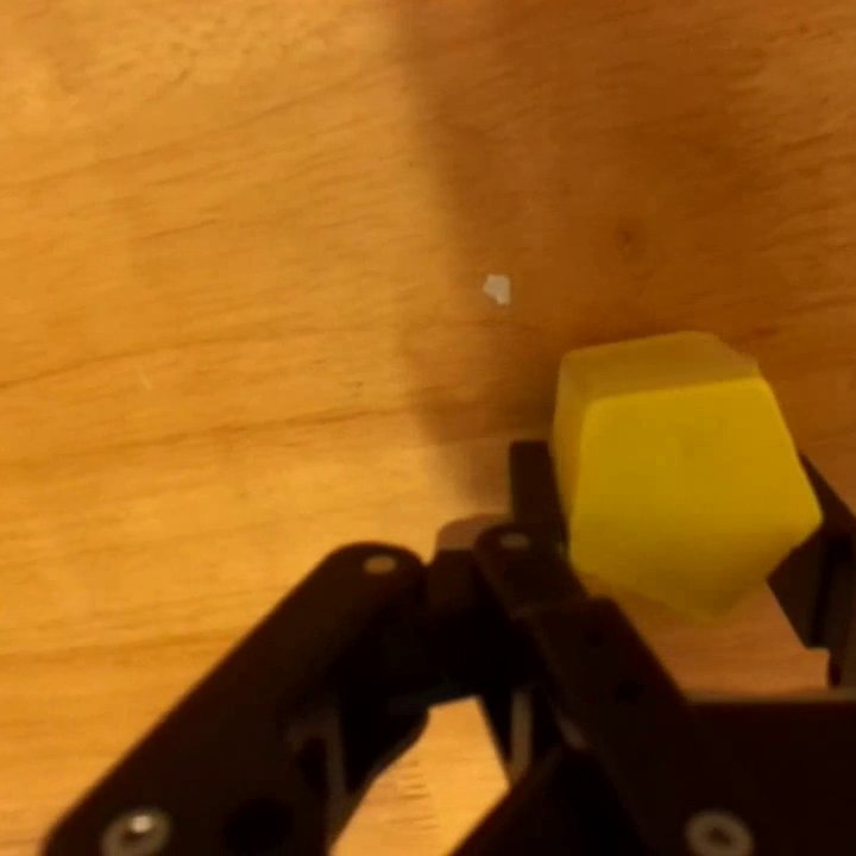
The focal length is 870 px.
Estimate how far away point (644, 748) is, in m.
0.08
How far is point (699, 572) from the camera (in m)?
0.14
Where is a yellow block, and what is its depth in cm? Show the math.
Location: (692, 483)
Opposite edges: (560, 497), (798, 456)
Size in the image = √((798 - 560)² + (497 - 456)²) = 242 px
Actual size ≈ 3.7 cm
Depth = focal length · actual size / size in the image = 870 · 3.7 / 242 = 13.3 cm
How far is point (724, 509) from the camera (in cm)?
13.6
